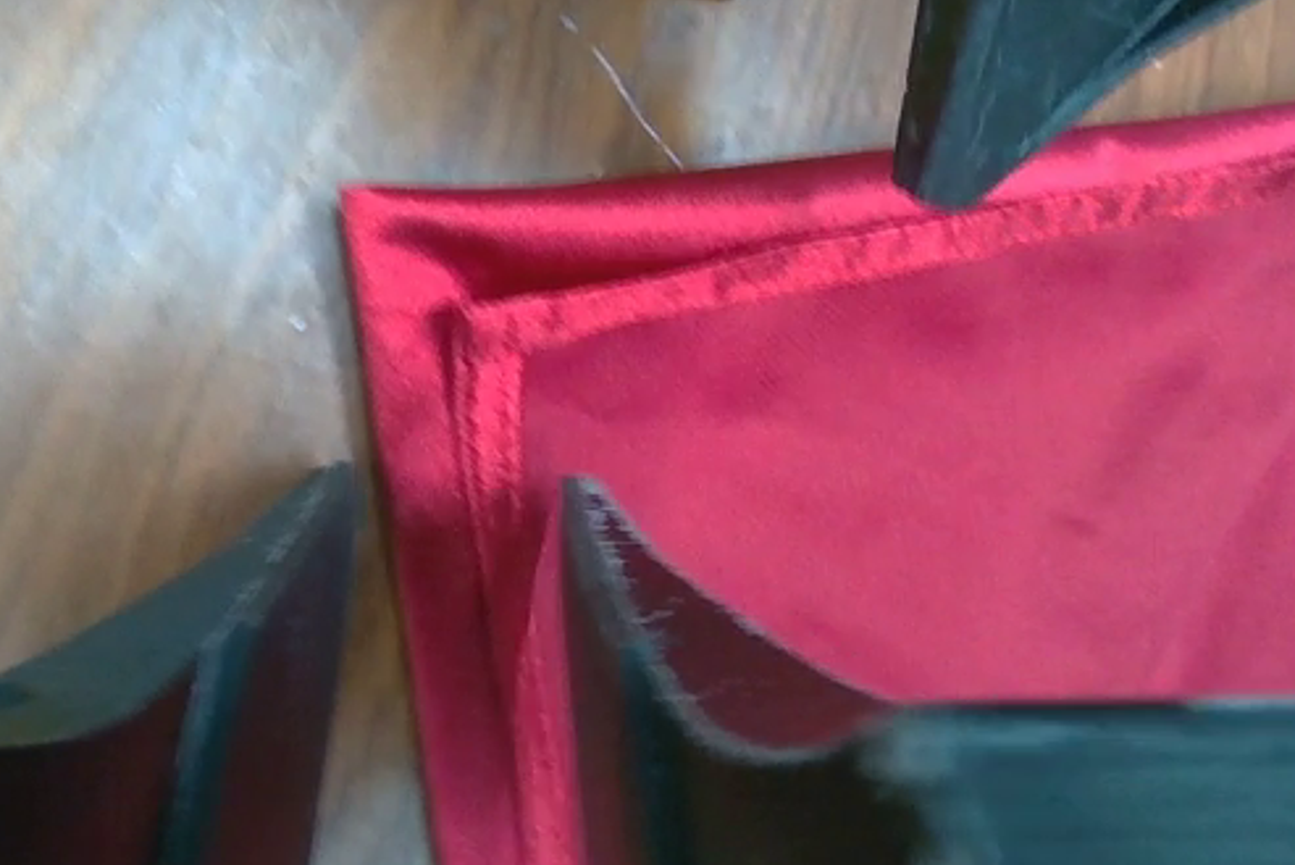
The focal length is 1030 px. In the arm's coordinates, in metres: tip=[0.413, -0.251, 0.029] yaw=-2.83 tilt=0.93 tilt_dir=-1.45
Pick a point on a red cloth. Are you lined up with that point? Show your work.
Red cloth: at (1004, 450)
Spot straight below the gripper: (454, 498)
Offset right in the picture ≈ 0.110 m
Offset up in the picture ≈ 0.005 m
Picture right, in the arm's axes = (cos(yaw), sin(yaw)) = (cos(-2.83), sin(-2.83)) = (-0.952, -0.307)
Picture up, in the arm's axes = (-sin(yaw), cos(yaw)) = (0.307, -0.952)
Move = offset right × picture right + offset up × picture up = 0.110 × (-0.952, -0.307) + 0.005 × (0.307, -0.952) = (-0.103, -0.039) m
Goal = tip + move = (0.413, -0.251) + (-0.103, -0.039) = (0.310, -0.290) m
Distance to move = √((-0.103)² + (-0.039)²) = 0.110 m
Lined up (within 0.02 m)? 0.110 ≥ 0.02, so no
